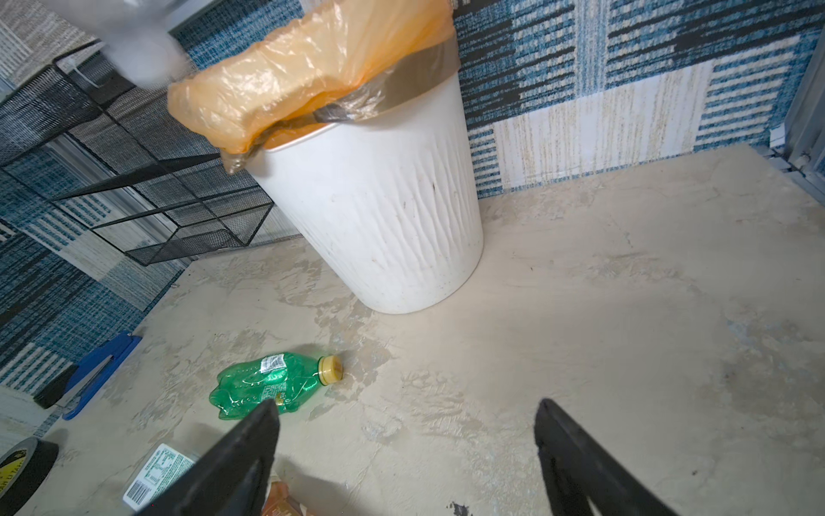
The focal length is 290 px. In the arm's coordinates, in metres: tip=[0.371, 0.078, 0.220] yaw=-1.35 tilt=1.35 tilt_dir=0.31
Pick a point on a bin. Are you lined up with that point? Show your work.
Bin: pixel (371, 185)
Where the gripper would land if it went straight down: below the image
Gap right in the image ≈ -0.036 m
Gap up in the image ≈ 0.192 m
Image right, in the arm's axes = (cos(yaw), sin(yaw)) = (cos(-1.35), sin(-1.35)) = (0.219, -0.976)
Image up, in the arm's axes = (-sin(yaw), cos(yaw)) = (0.976, 0.219)
Move = gap right × image right + gap up × image up = -0.036 × (0.219, -0.976) + 0.192 × (0.976, 0.219) = (0.180, 0.077) m
Target = tip + move = (0.371, 0.078) + (0.180, 0.077) = (0.551, 0.155) m
Length of the move = √(0.180² + 0.077²) = 0.196 m
Lined up (within 0.02 m)? 0.196 ≥ 0.02, so no
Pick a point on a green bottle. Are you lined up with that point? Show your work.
Green bottle: pixel (285, 377)
Where the gripper would land if it went straight down: below the image
Gap right in the image ≈ -0.220 m
Gap up in the image ≈ 0.140 m
Image right, in the arm's axes = (cos(yaw), sin(yaw)) = (cos(-1.35), sin(-1.35)) = (0.219, -0.976)
Image up, in the arm's axes = (-sin(yaw), cos(yaw)) = (0.976, 0.219)
Move = gap right × image right + gap up × image up = -0.220 × (0.219, -0.976) + 0.140 × (0.976, 0.219) = (0.088, 0.245) m
Target = tip + move = (0.371, 0.078) + (0.088, 0.245) = (0.459, 0.323) m
Length of the move = √(0.088² + 0.245²) = 0.260 m
Lined up (within 0.02 m)? 0.260 ≥ 0.02, so no
